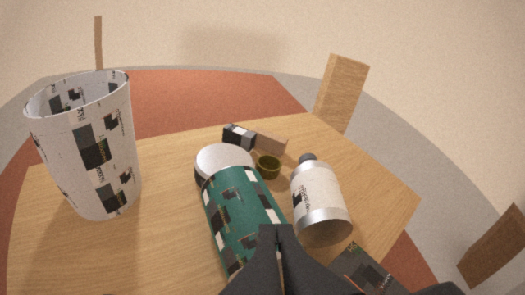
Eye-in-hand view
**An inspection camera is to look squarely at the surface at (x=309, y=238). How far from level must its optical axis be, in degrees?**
0°.

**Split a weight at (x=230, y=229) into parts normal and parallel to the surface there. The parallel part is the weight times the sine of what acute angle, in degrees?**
42°.

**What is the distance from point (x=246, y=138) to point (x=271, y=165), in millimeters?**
60 millimetres.

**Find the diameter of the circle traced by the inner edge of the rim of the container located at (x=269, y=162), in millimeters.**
34 millimetres.

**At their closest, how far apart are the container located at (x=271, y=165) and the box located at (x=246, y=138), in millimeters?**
26 millimetres.

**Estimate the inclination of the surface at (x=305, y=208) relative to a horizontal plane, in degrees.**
57°.

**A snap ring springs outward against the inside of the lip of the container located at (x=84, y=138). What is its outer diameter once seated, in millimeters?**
125 millimetres.

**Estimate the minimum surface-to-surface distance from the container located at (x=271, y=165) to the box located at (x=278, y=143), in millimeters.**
29 millimetres.

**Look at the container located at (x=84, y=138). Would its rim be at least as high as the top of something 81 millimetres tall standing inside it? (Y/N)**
Y.

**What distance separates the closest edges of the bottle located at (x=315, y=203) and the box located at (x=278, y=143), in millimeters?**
44 millimetres.

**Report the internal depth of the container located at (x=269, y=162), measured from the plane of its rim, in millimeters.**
18 millimetres.

